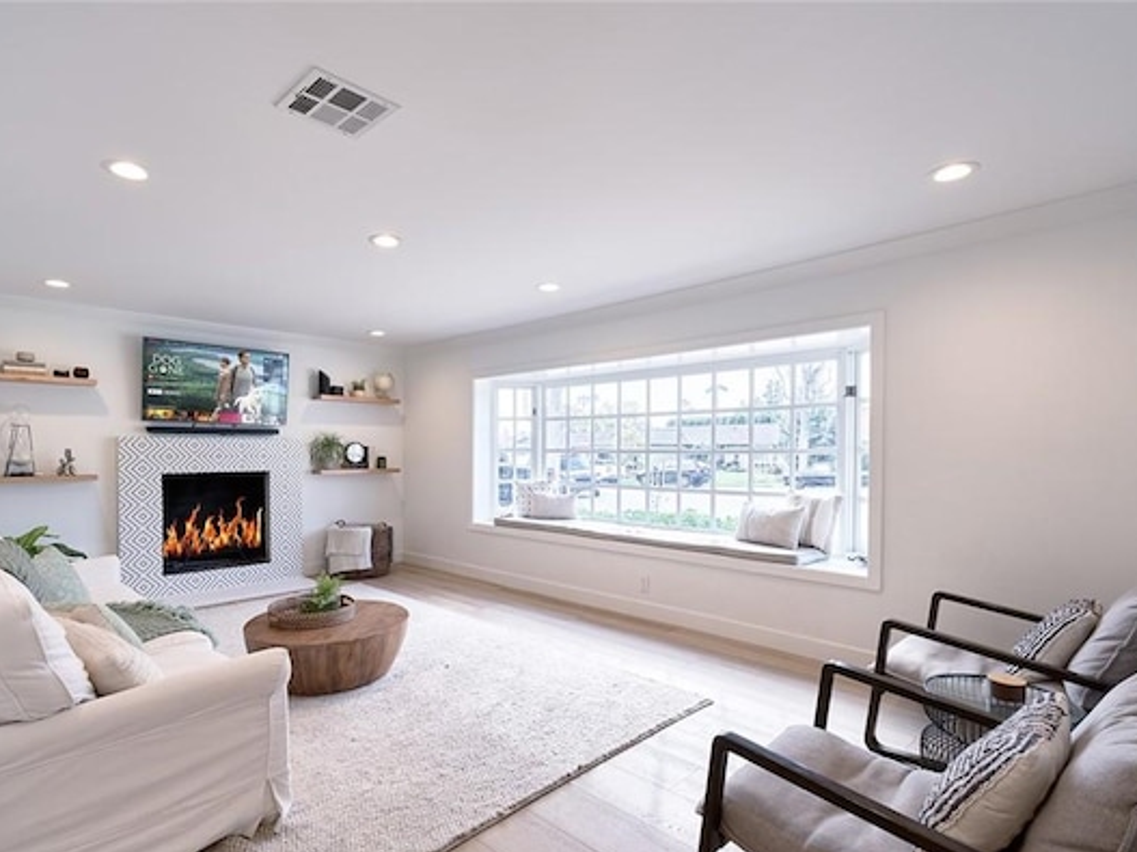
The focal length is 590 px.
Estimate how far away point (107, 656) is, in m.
1.78
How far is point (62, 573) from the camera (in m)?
2.69
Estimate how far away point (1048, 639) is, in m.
2.16
